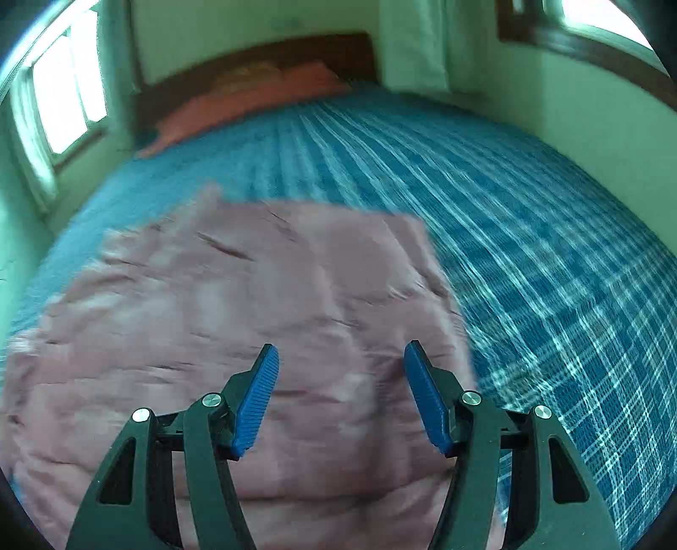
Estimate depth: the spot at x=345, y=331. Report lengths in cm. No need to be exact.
15cm
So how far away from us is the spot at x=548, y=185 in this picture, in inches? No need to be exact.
11in
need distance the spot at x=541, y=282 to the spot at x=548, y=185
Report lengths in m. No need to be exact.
0.24m
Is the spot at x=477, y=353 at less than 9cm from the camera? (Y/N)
N
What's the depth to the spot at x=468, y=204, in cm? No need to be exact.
26cm
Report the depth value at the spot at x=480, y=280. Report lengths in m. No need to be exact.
0.19m
